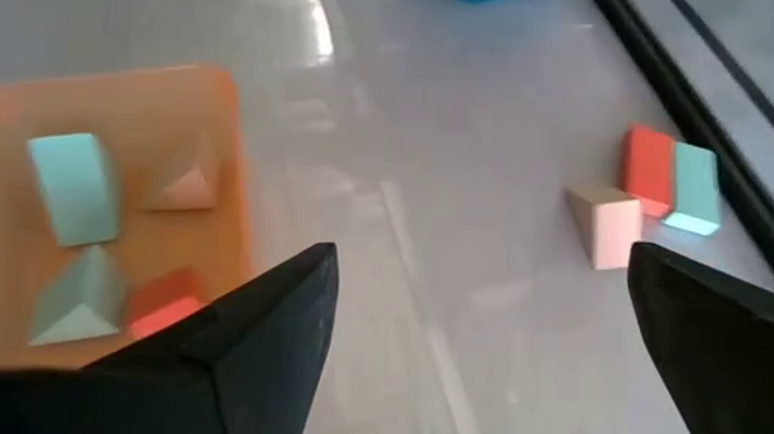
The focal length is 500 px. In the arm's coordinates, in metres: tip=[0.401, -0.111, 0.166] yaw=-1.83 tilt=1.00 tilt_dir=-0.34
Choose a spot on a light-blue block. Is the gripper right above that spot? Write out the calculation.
Light-blue block: pixel (72, 163)
Where the gripper would land: (412, 421)
Gap right in the picture: about -0.182 m
Gap up in the picture: about 0.107 m
Picture right, in the arm's axes = (cos(yaw), sin(yaw)) = (cos(-1.83), sin(-1.83)) = (-0.256, -0.967)
Picture up, in the arm's axes = (-sin(yaw), cos(yaw)) = (0.967, -0.256)
Move = gap right * picture right + gap up * picture up = -0.182 * (-0.256, -0.967) + 0.107 * (0.967, -0.256) = (0.150, 0.149) m
Goal = tip + move = (0.401, -0.111) + (0.150, 0.149) = (0.551, 0.038) m
Distance to move = sqrt(0.150^2 + 0.149^2) = 0.211 m
Lined up (within 0.02 m)? 0.211 >= 0.02, so no
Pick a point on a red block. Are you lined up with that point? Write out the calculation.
Red block: pixel (163, 300)
Where the gripper would land: (412, 421)
Gap right in the picture: about -0.120 m
Gap up in the picture: about 0.043 m
Picture right, in the arm's axes = (cos(yaw), sin(yaw)) = (cos(-1.83), sin(-1.83)) = (-0.256, -0.967)
Picture up, in the arm's axes = (-sin(yaw), cos(yaw)) = (0.967, -0.256)
Move = gap right * picture right + gap up * picture up = -0.120 * (-0.256, -0.967) + 0.043 * (0.967, -0.256) = (0.072, 0.105) m
Goal = tip + move = (0.401, -0.111) + (0.072, 0.105) = (0.473, -0.006) m
Distance to move = sqrt(0.072^2 + 0.105^2) = 0.127 m
Lined up (within 0.02 m)? 0.127 >= 0.02, so no
